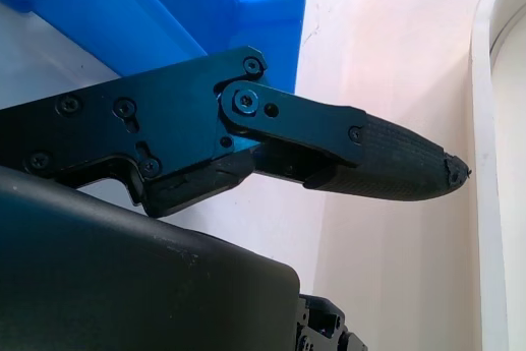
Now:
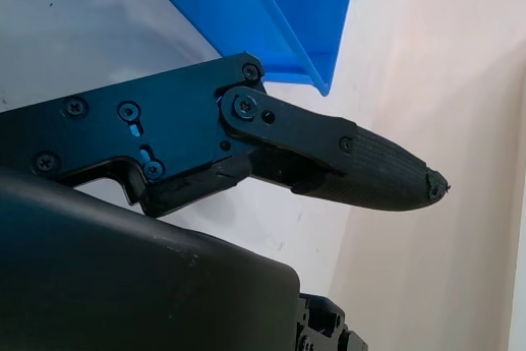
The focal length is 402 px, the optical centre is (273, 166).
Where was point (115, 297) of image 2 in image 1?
on the gripper
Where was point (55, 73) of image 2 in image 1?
hidden
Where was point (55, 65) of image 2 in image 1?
hidden
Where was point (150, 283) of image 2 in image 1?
on the gripper
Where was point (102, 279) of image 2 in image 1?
on the gripper
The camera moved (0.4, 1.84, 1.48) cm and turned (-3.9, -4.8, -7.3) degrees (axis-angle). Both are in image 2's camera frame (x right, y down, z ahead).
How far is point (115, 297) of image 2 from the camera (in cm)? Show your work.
In image 1: it moves with the camera, so can't triangulate
Estimated depth ≈ 5.8 cm
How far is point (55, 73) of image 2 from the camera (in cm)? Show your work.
In image 1: hidden, so can't triangulate
Estimated depth ≈ 19.5 cm
